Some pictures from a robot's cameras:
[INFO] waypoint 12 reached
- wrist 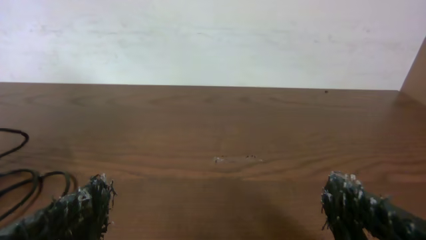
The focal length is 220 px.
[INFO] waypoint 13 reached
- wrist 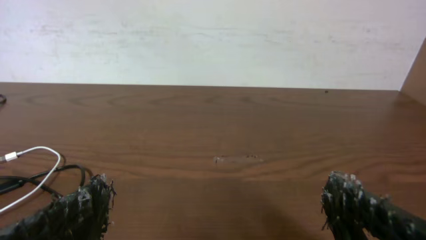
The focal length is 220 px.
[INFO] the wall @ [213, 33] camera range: 53 centimeters.
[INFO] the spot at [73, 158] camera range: 34 centimeters.
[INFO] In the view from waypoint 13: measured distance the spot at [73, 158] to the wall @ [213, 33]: 40 centimeters.
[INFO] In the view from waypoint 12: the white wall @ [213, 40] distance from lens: 54 centimeters.
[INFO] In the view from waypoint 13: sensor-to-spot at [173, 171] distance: 32 centimeters.
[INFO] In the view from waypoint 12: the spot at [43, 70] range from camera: 59 centimeters.
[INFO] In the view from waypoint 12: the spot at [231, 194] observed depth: 29 centimeters.
